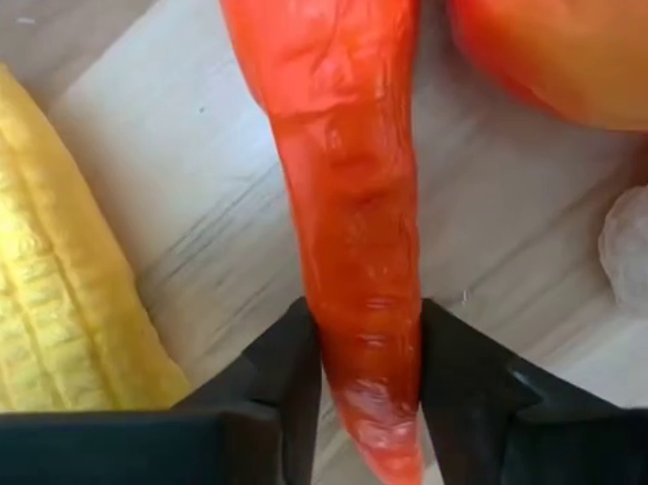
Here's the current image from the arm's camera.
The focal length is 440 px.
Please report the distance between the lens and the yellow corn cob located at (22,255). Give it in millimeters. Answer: 81 mm.
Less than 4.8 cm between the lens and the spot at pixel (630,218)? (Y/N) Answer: N.
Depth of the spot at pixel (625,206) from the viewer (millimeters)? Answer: 94 mm.
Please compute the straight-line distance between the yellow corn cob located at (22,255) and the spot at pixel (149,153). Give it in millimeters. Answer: 37 mm.
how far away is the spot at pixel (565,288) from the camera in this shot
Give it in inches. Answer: 4.2 in.
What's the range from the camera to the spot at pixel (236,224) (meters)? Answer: 0.109 m.
